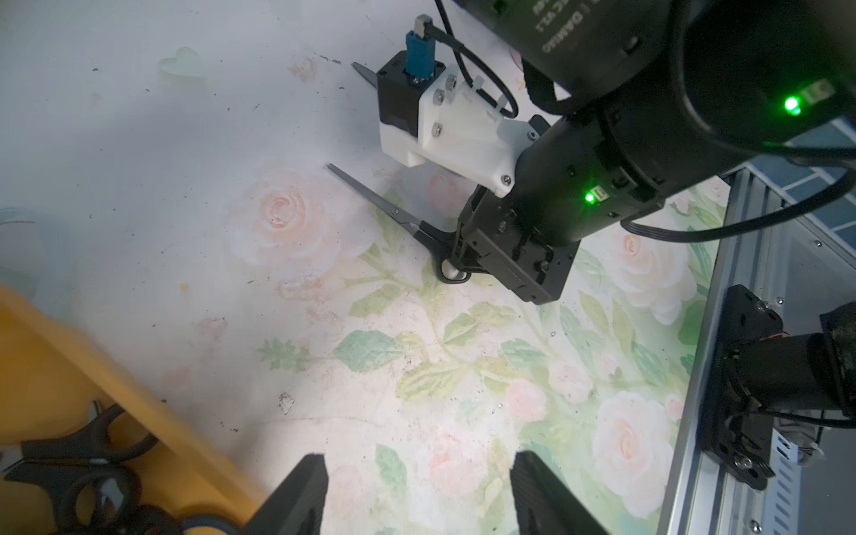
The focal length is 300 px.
Right or left: which way to slide the gripper toward the scissors at pixel [67, 463]? Answer in a sentence. That's left.
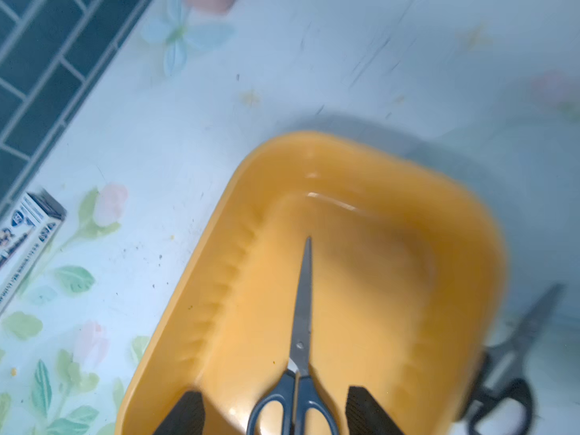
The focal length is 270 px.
Right or left: which way to slide the gripper toward the box at pixel [21, 235]? Answer in a sentence. That's left.
